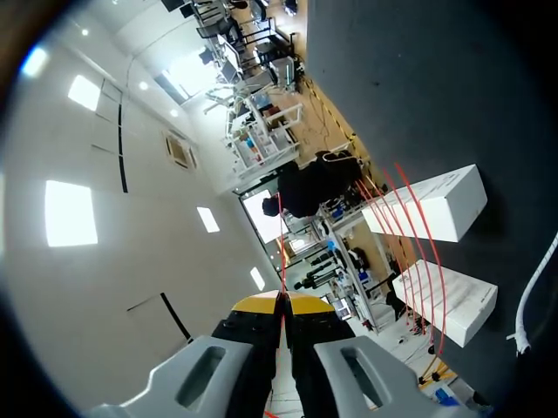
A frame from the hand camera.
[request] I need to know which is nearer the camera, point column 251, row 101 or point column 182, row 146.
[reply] point column 251, row 101
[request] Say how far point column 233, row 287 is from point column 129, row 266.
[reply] About 2.25 m, straight-line.
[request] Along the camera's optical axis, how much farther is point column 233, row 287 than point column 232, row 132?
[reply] My estimate is 0.84 m.
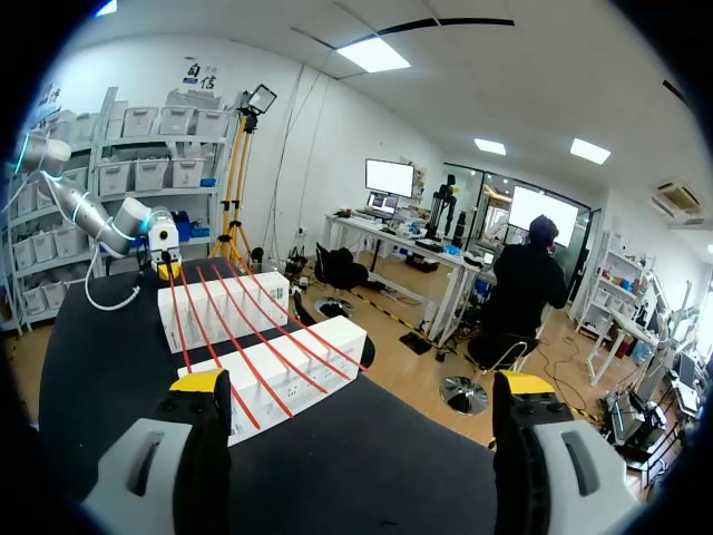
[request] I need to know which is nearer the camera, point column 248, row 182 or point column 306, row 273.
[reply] point column 248, row 182
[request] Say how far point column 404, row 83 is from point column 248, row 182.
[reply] About 2.29 m, straight-line.
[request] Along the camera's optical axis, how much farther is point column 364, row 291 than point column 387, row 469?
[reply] My estimate is 2.44 m.
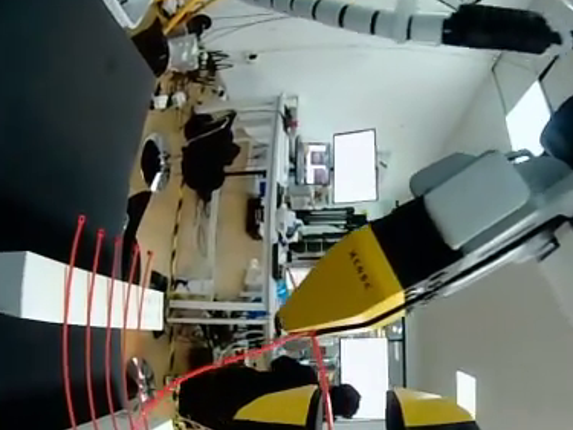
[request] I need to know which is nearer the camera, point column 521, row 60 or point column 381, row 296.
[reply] point column 381, row 296
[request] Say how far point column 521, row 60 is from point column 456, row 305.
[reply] About 2.99 m, straight-line.
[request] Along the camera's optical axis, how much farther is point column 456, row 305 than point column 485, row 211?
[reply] My estimate is 3.45 m.
